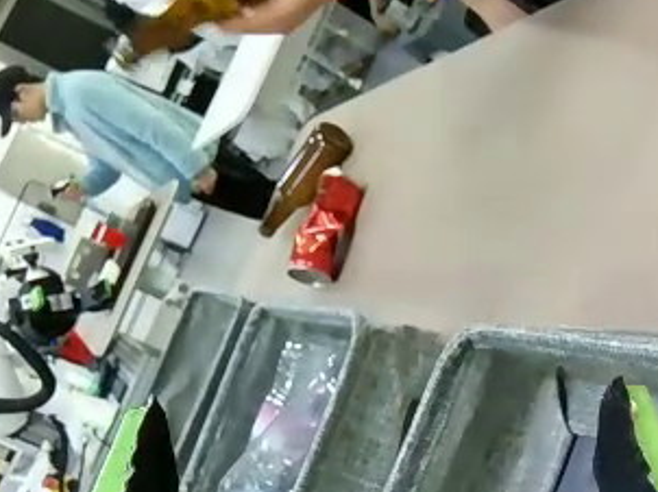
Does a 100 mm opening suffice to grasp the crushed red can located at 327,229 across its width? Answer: yes
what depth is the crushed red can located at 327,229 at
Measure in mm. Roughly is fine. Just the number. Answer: 830
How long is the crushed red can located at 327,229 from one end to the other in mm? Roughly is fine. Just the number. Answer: 122
